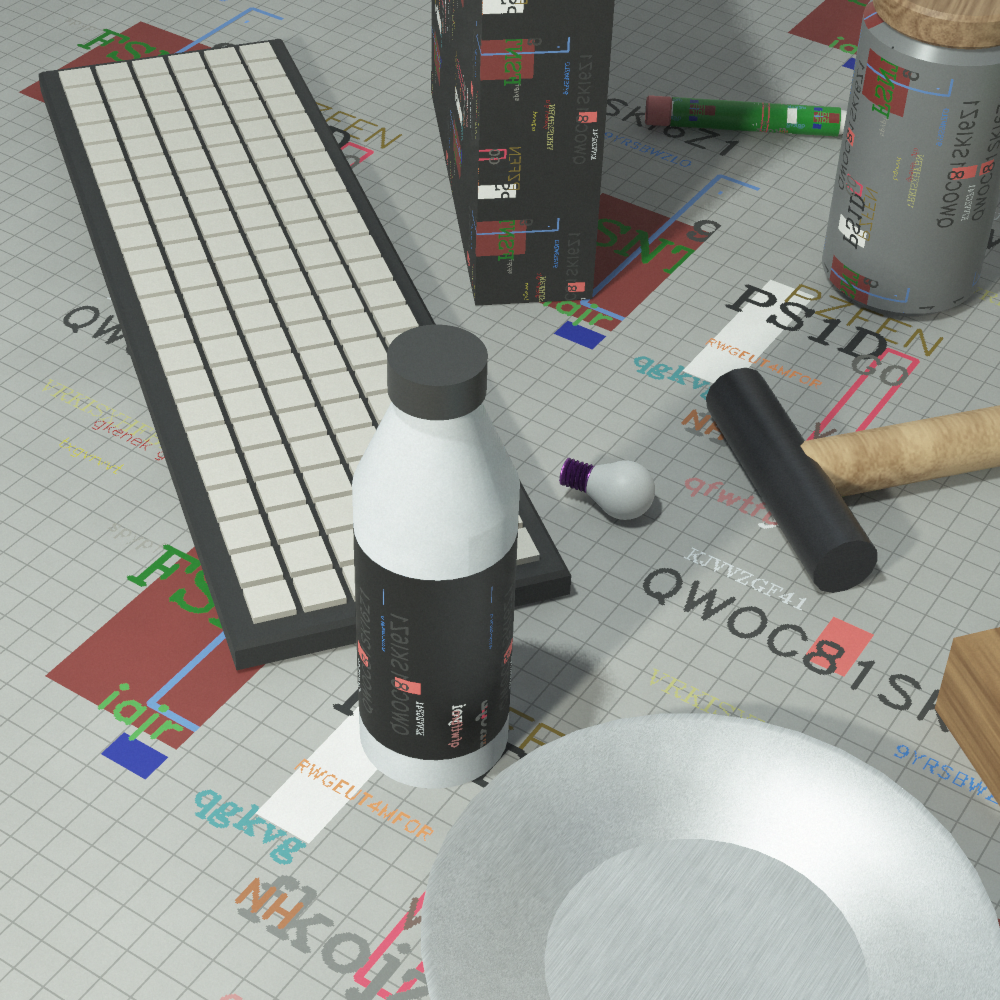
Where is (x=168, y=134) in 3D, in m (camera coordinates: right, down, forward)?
(-0.163, -0.180, 0.941)

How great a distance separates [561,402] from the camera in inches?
32.28

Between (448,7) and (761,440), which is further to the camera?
(448,7)

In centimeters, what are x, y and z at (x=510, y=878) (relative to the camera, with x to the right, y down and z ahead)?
(0.3, 12.2, 61.7)

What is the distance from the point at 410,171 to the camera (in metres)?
0.95

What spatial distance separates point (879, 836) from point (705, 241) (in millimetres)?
371

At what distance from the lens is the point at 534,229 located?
84.6cm

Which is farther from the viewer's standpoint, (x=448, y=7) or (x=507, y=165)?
(x=448, y=7)

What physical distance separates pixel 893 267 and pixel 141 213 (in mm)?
345

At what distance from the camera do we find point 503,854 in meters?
0.62

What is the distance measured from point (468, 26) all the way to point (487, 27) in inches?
1.91

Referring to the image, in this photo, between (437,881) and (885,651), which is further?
(885,651)

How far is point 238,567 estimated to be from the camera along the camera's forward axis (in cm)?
71.4

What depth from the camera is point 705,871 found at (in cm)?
63.1

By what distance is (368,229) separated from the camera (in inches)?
35.01

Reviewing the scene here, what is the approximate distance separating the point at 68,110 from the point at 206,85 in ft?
0.23

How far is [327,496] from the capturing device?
0.75 m

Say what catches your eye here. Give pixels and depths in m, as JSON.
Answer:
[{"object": "bottle", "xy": [435, 567], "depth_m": 0.589}, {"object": "marker", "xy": [744, 116], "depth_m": 0.981}]
